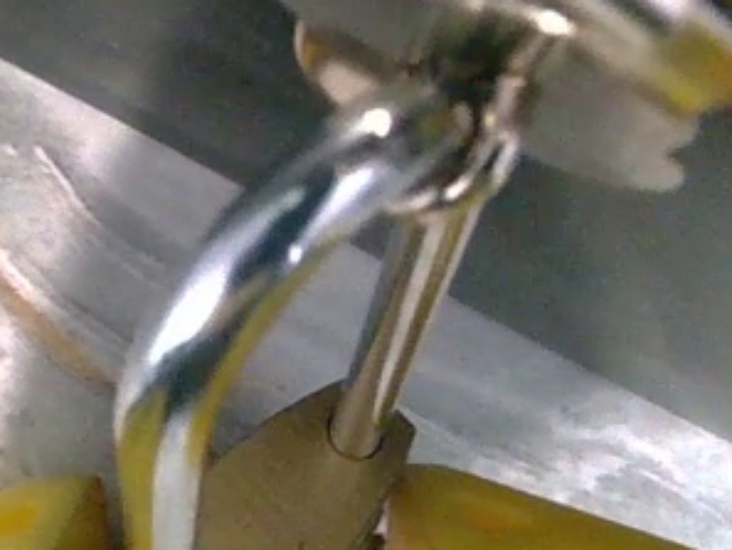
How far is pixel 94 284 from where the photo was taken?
9.3cm

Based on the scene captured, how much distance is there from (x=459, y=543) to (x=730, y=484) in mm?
76

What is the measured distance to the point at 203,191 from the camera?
9.9 centimetres

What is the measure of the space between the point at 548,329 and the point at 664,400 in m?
0.022

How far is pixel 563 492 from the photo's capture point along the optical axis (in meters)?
0.125

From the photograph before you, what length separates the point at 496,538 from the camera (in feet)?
0.259

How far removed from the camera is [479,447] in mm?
119

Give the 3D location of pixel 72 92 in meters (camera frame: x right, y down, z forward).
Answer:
(-0.028, -0.018, 0.090)

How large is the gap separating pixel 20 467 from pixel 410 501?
0.036m

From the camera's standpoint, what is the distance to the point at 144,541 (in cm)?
7.0

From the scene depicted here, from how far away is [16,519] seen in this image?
0.078m

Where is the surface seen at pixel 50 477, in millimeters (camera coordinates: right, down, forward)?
(-30, 19, 92)

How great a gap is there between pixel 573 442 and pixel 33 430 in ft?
0.219

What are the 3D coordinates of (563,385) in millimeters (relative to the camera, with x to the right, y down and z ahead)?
(24, 13, 125)

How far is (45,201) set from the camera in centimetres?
9.0

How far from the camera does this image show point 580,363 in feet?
0.409
